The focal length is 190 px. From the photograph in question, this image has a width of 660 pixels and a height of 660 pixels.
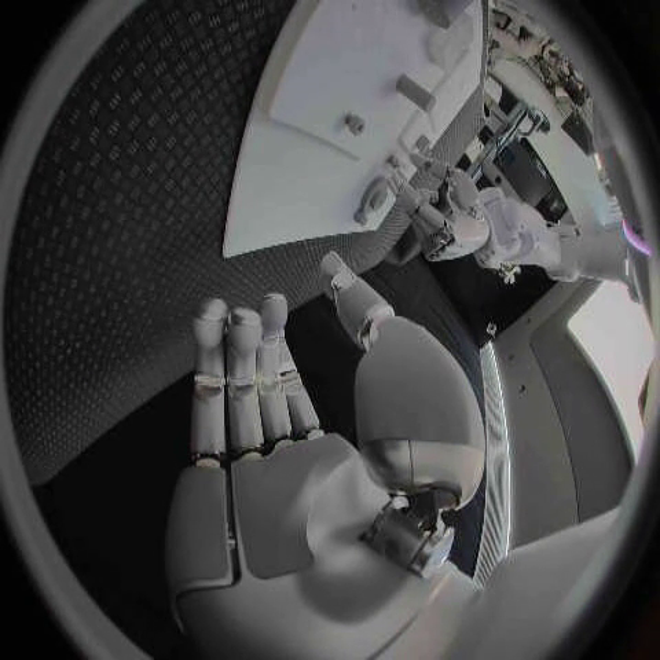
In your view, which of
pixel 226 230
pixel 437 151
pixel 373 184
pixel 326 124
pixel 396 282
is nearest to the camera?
pixel 326 124

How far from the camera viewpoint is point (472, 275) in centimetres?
202.5

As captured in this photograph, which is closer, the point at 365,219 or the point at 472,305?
the point at 365,219

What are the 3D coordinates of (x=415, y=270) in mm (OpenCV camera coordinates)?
(1141, -596, 2105)

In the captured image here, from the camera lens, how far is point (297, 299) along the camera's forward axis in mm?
400

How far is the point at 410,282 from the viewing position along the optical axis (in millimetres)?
2009

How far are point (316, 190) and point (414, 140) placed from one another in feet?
0.641

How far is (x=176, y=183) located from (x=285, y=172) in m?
0.093

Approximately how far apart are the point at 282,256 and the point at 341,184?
112mm

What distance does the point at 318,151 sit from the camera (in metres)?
0.146

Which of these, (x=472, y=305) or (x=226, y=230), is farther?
(x=472, y=305)

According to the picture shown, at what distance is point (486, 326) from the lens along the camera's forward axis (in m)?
2.223

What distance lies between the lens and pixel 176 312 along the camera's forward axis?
161 mm

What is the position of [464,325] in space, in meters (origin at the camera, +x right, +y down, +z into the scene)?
(2.111, -0.054, 2.334)

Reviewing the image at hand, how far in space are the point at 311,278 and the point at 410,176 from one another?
0.286 m

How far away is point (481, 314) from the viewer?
2213 millimetres

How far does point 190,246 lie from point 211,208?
33 millimetres

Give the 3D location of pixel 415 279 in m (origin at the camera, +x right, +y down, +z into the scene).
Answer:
(1.110, -0.486, 2.062)

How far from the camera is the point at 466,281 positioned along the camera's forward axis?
209.6cm

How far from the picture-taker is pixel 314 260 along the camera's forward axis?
1.070ft

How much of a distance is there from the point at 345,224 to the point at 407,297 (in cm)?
186.6

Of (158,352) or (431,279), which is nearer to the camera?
(158,352)

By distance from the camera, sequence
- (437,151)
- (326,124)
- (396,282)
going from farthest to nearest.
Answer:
(396,282) > (437,151) > (326,124)
